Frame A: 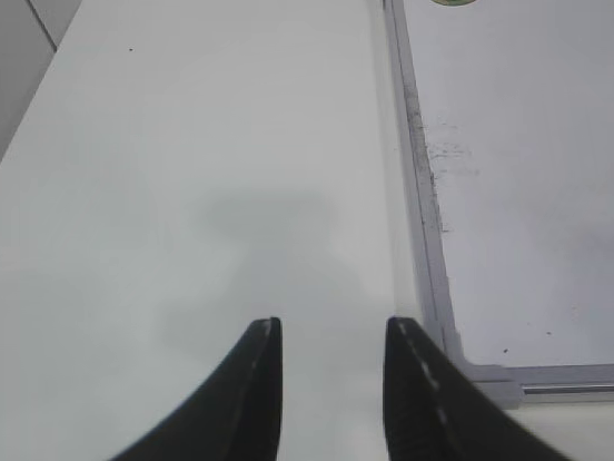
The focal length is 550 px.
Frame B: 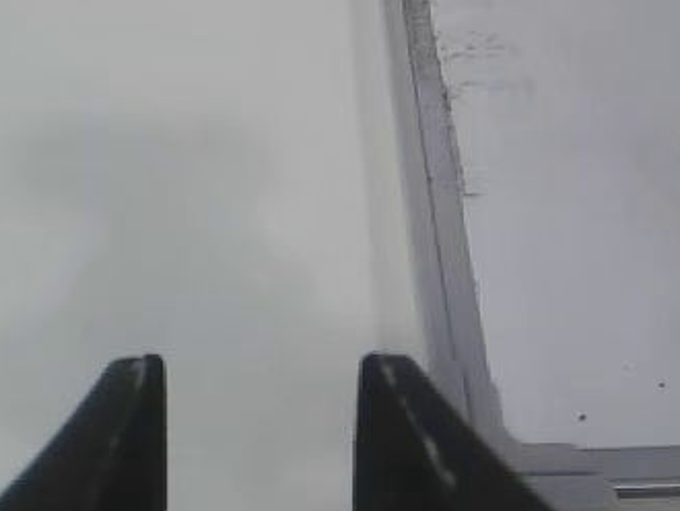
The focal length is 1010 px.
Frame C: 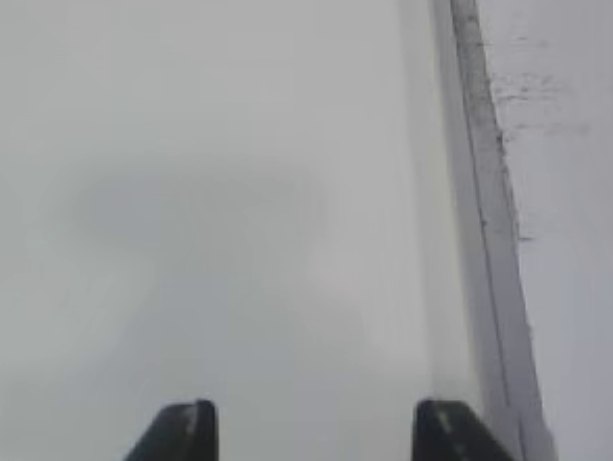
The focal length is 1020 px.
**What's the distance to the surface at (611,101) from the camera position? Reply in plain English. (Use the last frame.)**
About 40.0 centimetres.

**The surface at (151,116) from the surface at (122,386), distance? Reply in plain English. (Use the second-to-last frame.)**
Approximately 31.1 centimetres.

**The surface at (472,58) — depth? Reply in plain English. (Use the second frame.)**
Depth: 40.6 centimetres.

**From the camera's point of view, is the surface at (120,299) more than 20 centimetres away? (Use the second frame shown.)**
Yes

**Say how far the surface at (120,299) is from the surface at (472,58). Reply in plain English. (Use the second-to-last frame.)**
Just about 16.8 centimetres.

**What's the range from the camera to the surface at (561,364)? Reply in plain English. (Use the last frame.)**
Roughly 33.6 centimetres.

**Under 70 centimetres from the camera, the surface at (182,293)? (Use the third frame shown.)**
Yes

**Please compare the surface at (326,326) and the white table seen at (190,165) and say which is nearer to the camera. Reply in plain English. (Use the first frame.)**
That would be the surface at (326,326).

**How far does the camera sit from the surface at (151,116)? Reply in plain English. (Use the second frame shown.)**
The depth is 40.5 centimetres.

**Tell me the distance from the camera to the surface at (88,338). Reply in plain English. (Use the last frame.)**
36.7 centimetres, roughly.

